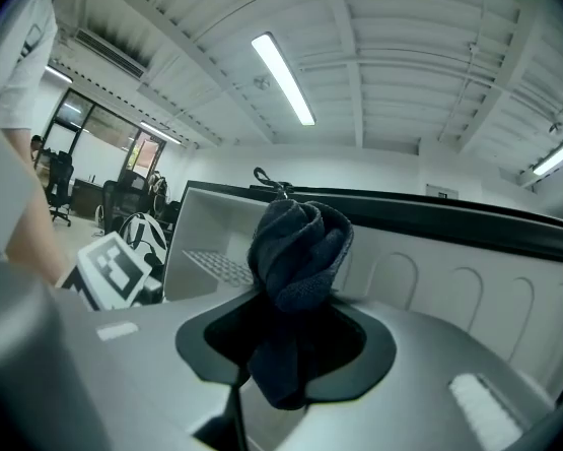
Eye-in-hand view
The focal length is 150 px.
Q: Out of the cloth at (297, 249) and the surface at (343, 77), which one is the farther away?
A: surface at (343, 77)
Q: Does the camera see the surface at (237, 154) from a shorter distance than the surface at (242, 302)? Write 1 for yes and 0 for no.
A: 0
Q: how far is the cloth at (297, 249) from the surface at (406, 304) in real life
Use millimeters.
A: 105
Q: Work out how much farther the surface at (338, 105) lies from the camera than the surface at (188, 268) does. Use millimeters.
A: 1112
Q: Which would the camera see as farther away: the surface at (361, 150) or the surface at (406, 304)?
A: surface at (361, 150)
